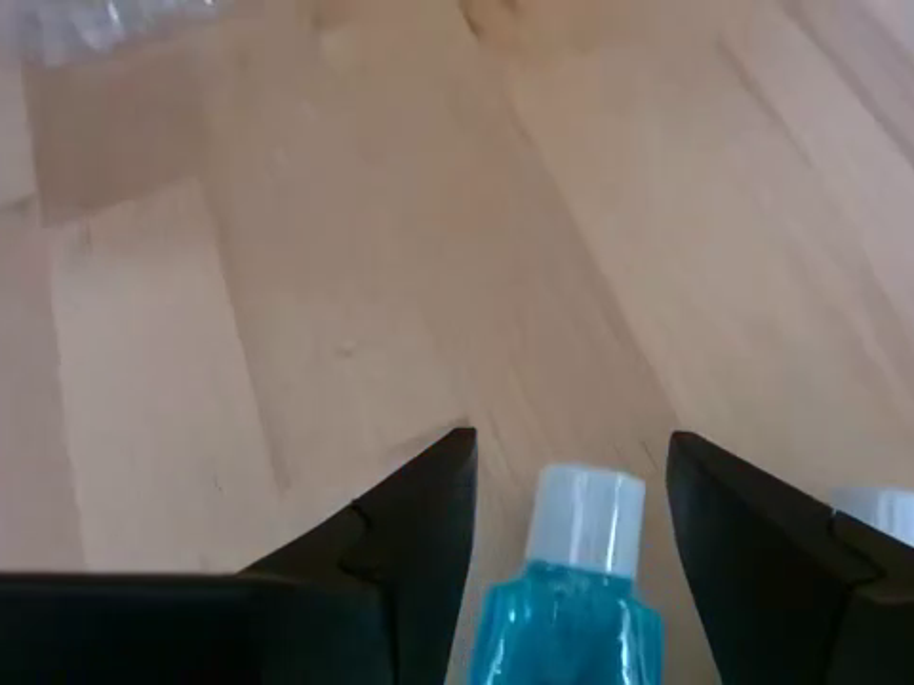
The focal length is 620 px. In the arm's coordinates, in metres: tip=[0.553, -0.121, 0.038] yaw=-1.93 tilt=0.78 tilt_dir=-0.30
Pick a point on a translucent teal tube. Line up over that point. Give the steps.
Translucent teal tube: pixel (566, 619)
Spot straight below the gripper: (569, 481)
Offset right in the image ≈ -0.002 m
Offset up in the image ≈ -0.026 m
Image right, in the arm's axes = (cos(yaw), sin(yaw)) = (cos(-1.93), sin(-1.93)) = (-0.352, -0.936)
Image up, in the arm's axes = (-sin(yaw), cos(yaw)) = (0.936, -0.352)
Move = offset right × image right + offset up × image up = -0.002 × (-0.352, -0.936) + (-0.026) × (0.936, -0.352) = (-0.024, 0.011) m
New position = tip + move = (0.553, -0.121) + (-0.024, 0.011) = (0.529, -0.110) m
Distance to move = √((-0.024)² + 0.011²) = 0.026 m
Already lined up (within 0.02 m)? 0.026 ≥ 0.02, so no
